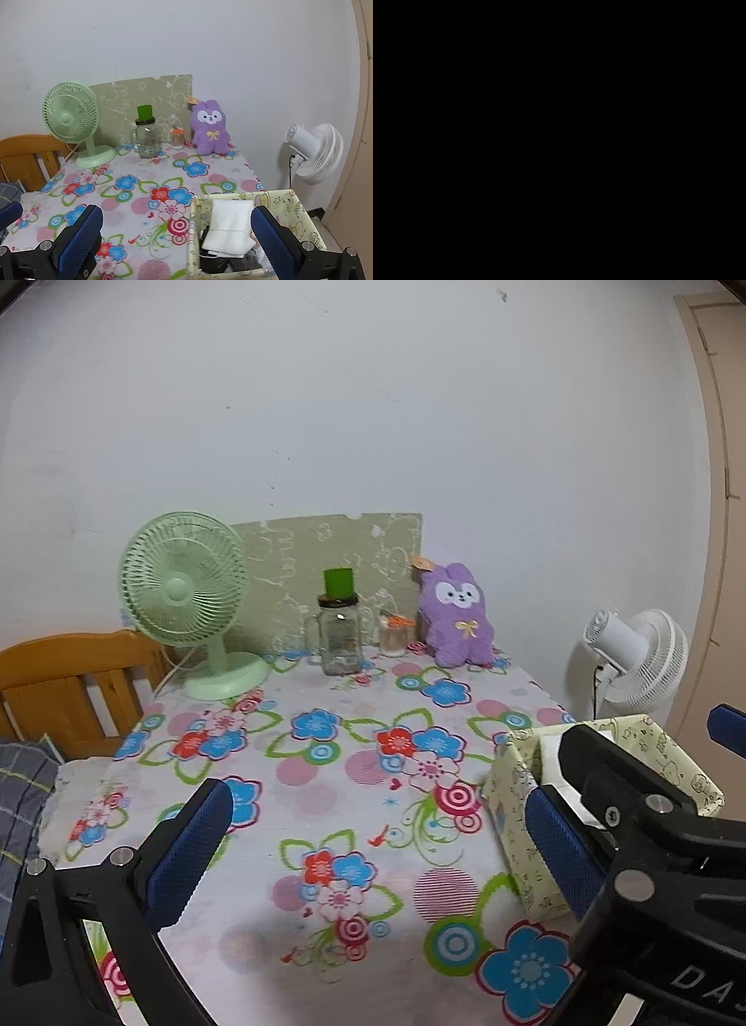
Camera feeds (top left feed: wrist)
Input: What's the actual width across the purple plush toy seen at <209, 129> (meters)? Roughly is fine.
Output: 0.13
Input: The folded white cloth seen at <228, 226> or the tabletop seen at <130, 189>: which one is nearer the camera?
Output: folded white cloth
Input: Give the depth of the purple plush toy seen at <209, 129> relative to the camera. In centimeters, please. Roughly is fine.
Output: 64
